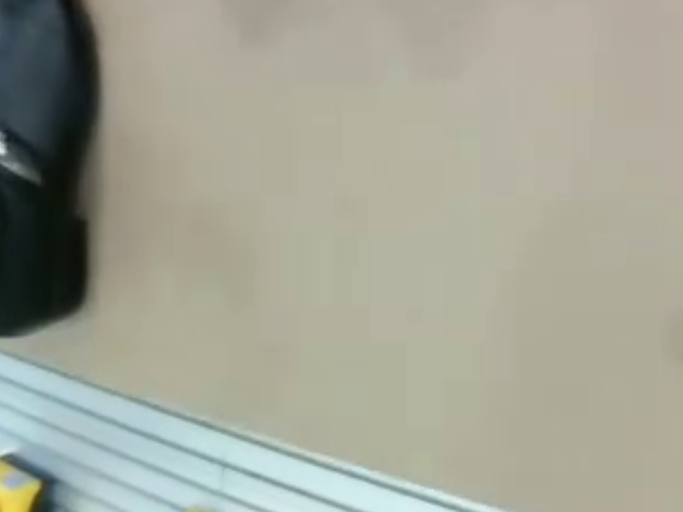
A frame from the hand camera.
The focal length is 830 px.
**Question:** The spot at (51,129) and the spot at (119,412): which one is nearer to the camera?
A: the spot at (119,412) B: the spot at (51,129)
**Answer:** B

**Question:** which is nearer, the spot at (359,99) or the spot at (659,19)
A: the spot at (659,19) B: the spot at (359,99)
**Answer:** A

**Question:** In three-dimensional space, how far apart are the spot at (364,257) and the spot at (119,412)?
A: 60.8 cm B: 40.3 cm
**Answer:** B

